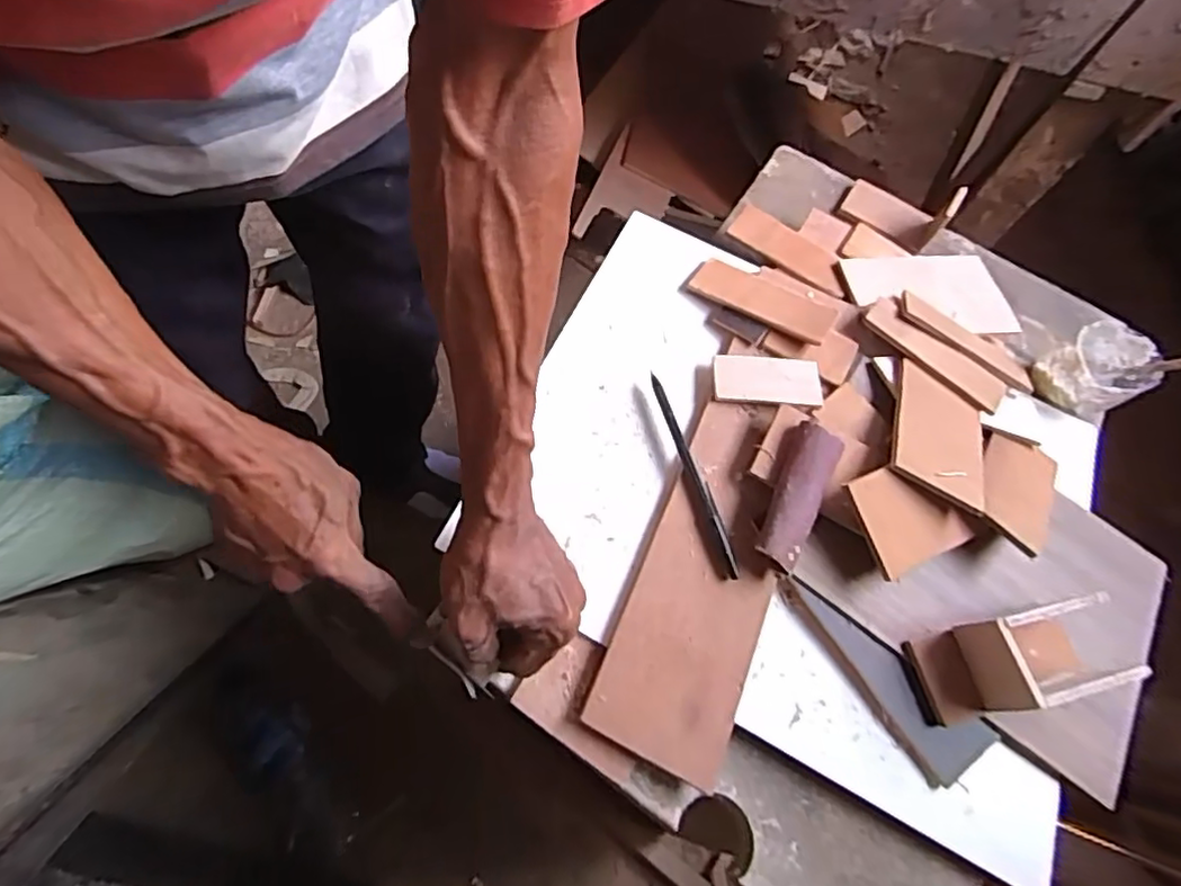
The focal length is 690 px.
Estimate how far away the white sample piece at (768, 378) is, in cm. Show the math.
Edge pixels: (712, 377), (821, 383)
Actual size across the view: about 8.3 cm
Apparent size = sqrt((821 - 712)^2 + (383 - 377)^2) = 109 px
Distance from the camera = focal length * actual size / apparent size = 690 * 8.3 / 109 = 52.5 cm
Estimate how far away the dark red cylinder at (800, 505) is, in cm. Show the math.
Edge pixels: (823, 426), (770, 563)
Actual size across the view: about 10.0 cm
Apparent size = sqrt((823 - 770)^2 + (563 - 426)^2) = 147 px
Distance from the camera = focal length * actual size / apparent size = 690 * 10.0 / 147 = 46.9 cm
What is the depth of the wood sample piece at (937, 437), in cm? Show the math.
Edge pixels: (900, 360), (980, 514)
Actual size across the view: about 12.3 cm
Apparent size = sqrt((980 - 900)^2 + (514 - 360)^2) = 174 px
Distance from the camera = focal length * actual size / apparent size = 690 * 12.3 / 174 = 48.8 cm
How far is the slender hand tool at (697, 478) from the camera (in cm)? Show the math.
Edge pixels: (654, 373), (733, 580)
Actual size across the view: about 15.7 cm
Apparent size = sqrt((733 - 654)^2 + (580 - 373)^2) = 222 px
Distance from the camera = focal length * actual size / apparent size = 690 * 15.7 / 222 = 48.8 cm
